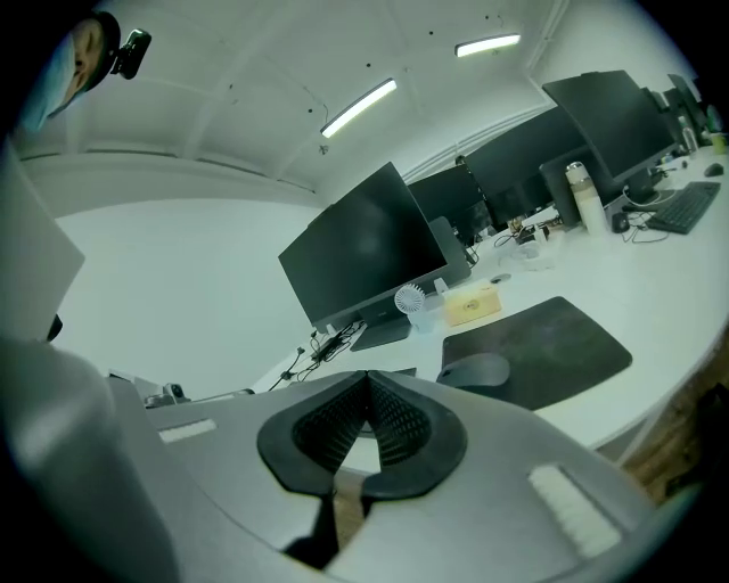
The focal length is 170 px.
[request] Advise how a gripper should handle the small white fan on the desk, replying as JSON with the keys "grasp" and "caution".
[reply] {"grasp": "close gently around the base or handle below the round head", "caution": "avoid squeezing the fan's grille or knocking it over"}
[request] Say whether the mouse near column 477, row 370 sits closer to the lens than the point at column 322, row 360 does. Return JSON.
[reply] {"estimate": true}
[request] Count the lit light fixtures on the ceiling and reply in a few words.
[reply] Two lit fixtures.
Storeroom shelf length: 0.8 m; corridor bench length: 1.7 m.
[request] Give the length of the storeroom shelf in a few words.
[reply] 0.8 m
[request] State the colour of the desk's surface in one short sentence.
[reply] The desk's surface is white.
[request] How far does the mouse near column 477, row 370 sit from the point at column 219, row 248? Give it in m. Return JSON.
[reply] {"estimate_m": 2.121}
